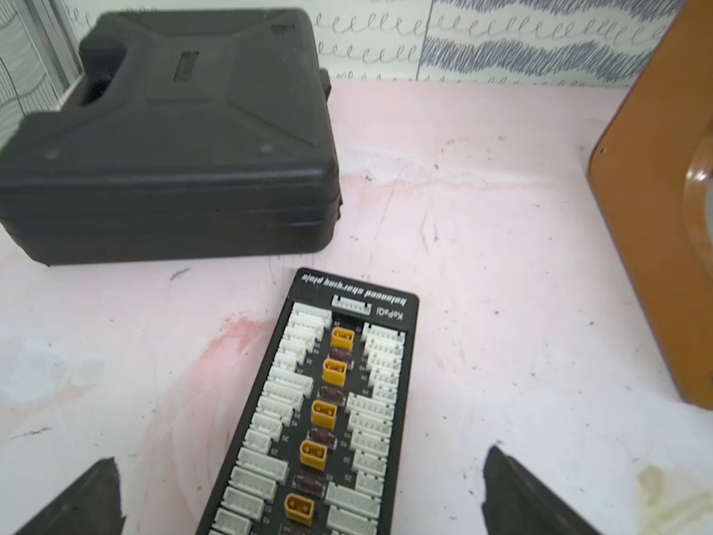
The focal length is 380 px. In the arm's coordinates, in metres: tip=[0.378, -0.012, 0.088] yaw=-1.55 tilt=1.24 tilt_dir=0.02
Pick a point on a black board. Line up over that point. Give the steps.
Black board: pixel (316, 445)
Going straight down, the gripper lands at: (306, 531)
Offset right in the image ≈ 0.005 m
Offset up in the image ≈ 0.026 m
Image right, in the arm's axes = (cos(yaw), sin(yaw)) = (cos(-1.55), sin(-1.55)) = (0.021, -1.000)
Image up, in the arm's axes = (-sin(yaw), cos(yaw)) = (1.000, 0.021)
Move = offset right * image right + offset up * image up = 0.005 * (0.021, -1.000) + 0.026 * (1.000, 0.021) = (0.026, -0.004) m
Target = tip + move = (0.378, -0.012) + (0.026, -0.004) = (0.404, -0.016) m
Distance to move = sqrt(0.026^2 + (-0.004)^2) = 0.026 m
Lined up before the move (within 0.02 m)? 0.026 >= 0.02, so no
